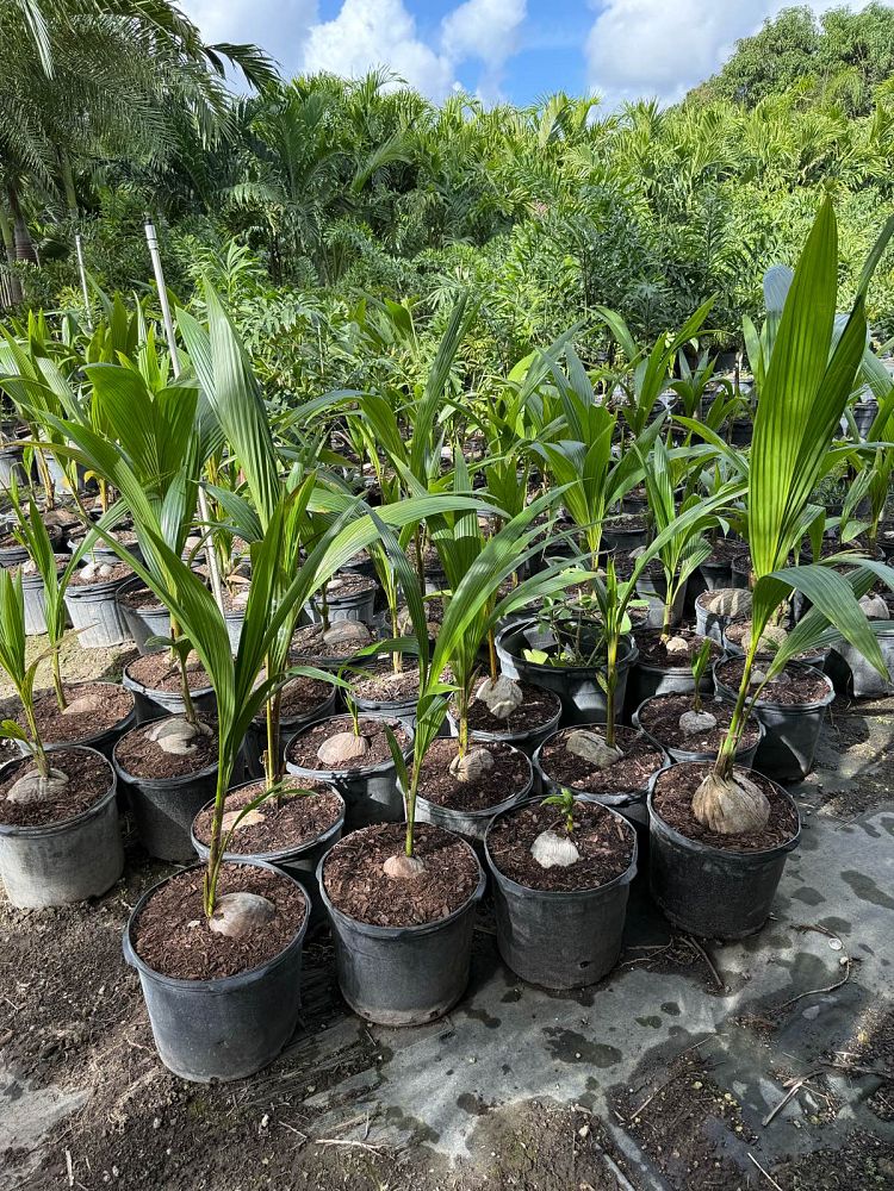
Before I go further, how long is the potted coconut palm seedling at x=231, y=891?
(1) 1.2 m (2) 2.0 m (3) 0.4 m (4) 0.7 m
(1) 1.2 m
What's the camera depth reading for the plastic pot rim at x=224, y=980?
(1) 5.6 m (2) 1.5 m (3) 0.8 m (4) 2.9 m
(2) 1.5 m
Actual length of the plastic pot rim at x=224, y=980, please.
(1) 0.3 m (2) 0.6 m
(1) 0.3 m
